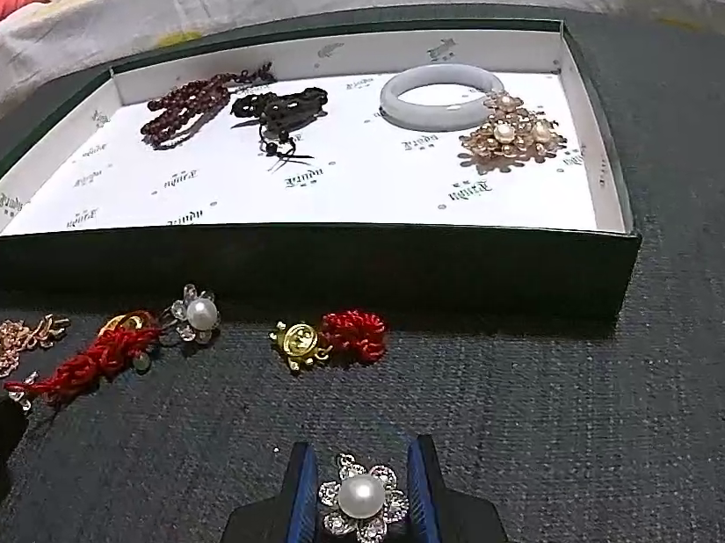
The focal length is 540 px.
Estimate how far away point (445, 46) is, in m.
0.297
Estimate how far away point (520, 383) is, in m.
0.154
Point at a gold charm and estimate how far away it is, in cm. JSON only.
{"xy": [294, 341], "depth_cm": 17.1}
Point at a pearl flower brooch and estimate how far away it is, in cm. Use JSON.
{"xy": [363, 503], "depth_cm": 11.2}
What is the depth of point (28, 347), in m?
0.197
